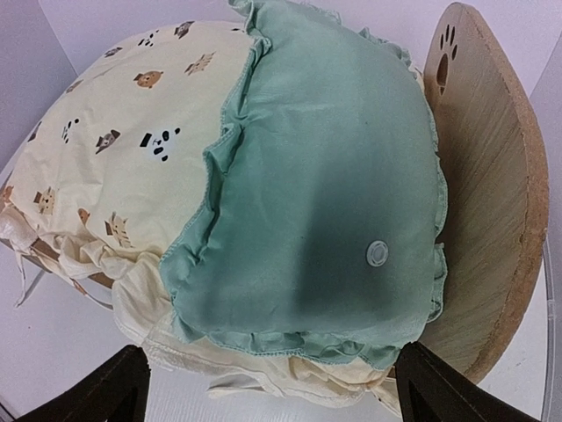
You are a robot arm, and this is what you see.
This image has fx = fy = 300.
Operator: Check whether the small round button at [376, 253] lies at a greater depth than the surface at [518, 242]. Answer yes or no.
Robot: Yes
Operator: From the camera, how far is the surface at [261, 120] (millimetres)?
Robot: 155 mm
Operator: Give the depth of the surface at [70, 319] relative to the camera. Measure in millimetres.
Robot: 345 mm
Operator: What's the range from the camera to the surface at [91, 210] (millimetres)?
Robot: 237 mm
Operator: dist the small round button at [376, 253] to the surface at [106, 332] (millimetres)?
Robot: 363 mm
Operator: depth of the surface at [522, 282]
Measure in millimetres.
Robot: 89 mm
